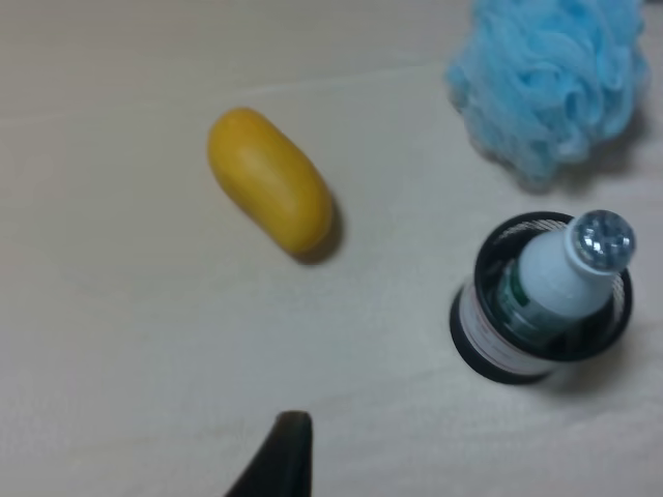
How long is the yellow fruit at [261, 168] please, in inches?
4.3

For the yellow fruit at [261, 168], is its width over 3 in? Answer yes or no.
No

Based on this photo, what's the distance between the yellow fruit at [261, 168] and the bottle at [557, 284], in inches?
8.0

